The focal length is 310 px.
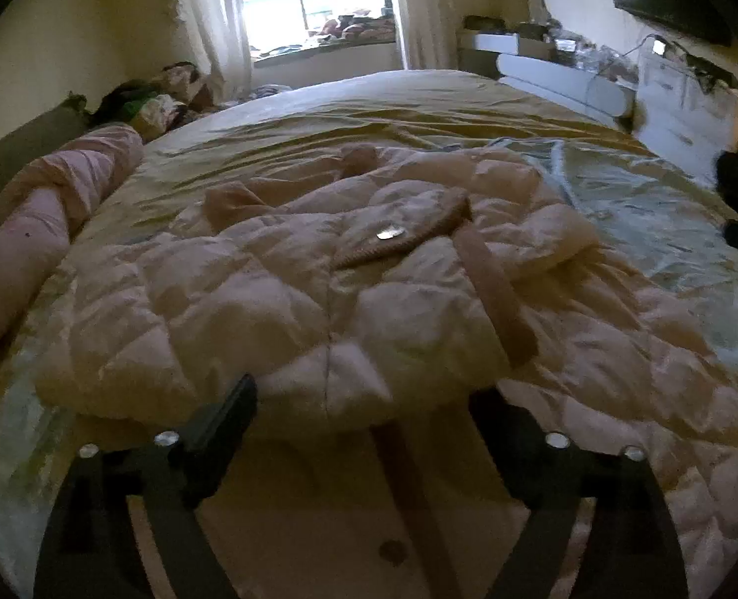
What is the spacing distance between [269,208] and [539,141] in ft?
1.493

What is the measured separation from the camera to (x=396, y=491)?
0.410 ft

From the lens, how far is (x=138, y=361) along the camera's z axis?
12.2 centimetres

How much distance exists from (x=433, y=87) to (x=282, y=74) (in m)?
1.854

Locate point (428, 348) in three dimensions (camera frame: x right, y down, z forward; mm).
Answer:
(24, 20, 121)

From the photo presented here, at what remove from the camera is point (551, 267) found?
0.656 ft

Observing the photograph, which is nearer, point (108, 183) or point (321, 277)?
point (321, 277)

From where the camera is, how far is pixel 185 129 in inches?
43.61

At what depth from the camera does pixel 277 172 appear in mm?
354

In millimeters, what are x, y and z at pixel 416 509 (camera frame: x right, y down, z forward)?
(23, 98, 117)

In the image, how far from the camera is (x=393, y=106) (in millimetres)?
659

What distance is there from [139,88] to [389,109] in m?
1.696

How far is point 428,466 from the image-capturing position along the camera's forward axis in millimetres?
132

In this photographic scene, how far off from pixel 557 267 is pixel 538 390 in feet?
0.361

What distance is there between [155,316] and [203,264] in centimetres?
4.6

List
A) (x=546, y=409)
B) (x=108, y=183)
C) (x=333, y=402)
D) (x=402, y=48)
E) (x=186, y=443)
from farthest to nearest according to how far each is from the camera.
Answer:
(x=402, y=48), (x=108, y=183), (x=546, y=409), (x=333, y=402), (x=186, y=443)

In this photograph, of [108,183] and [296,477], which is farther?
[108,183]

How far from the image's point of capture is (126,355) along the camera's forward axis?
124 mm

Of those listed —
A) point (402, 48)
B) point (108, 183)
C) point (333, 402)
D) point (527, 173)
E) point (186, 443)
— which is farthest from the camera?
point (402, 48)

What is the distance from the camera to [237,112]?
1.059 metres

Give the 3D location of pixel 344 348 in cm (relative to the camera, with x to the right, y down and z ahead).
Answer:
(-1.1, 2.2, 13.3)

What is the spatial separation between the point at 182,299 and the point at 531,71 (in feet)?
7.018

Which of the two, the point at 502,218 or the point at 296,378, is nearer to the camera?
the point at 296,378
